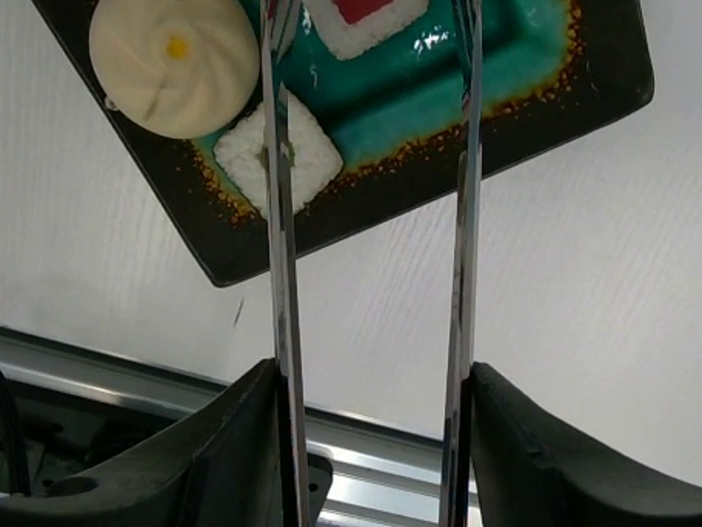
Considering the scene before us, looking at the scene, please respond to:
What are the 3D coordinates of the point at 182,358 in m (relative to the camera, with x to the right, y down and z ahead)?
(-0.087, 0.049, 0.315)

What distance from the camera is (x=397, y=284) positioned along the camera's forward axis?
299mm

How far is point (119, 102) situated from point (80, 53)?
31 mm

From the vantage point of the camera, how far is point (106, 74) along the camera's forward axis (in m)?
0.219

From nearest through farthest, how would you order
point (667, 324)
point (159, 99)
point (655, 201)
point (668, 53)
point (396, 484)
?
point (159, 99), point (668, 53), point (655, 201), point (667, 324), point (396, 484)

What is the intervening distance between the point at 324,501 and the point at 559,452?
0.285 meters

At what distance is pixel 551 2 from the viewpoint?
0.771 ft

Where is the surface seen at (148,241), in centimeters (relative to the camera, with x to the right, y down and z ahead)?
(-9.5, -1.0, 29.0)

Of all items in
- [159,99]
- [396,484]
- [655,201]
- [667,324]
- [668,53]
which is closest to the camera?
[159,99]

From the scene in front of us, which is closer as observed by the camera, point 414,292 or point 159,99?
point 159,99

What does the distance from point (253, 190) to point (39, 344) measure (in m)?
0.158

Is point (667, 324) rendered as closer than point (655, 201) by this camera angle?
No

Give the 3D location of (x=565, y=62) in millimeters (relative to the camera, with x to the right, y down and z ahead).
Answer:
(87, -81, 242)

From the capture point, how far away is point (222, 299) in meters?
0.302

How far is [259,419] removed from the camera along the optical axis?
11.7cm

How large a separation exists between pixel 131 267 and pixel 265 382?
0.627ft

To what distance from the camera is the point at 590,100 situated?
24.5 centimetres

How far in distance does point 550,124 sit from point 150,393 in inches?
9.42

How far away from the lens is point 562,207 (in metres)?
0.284

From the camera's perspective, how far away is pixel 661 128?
0.885 ft

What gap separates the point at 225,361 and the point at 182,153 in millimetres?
114

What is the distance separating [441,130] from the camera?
0.834ft

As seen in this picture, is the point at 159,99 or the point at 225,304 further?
the point at 225,304
